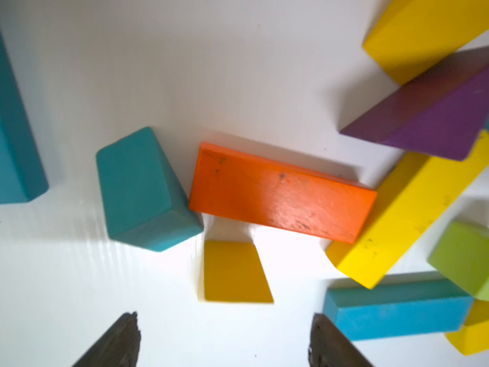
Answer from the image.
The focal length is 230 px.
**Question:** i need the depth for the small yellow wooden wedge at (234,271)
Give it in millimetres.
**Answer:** 109 mm

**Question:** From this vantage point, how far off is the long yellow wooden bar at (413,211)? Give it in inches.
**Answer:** 4.6 in

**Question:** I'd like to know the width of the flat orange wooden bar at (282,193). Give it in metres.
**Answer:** 0.029 m

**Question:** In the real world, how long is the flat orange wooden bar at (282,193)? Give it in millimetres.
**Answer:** 87 mm

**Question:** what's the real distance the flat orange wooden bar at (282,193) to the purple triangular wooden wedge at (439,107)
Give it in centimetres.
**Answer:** 6.4 cm

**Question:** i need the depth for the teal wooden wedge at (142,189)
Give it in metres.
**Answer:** 0.096 m

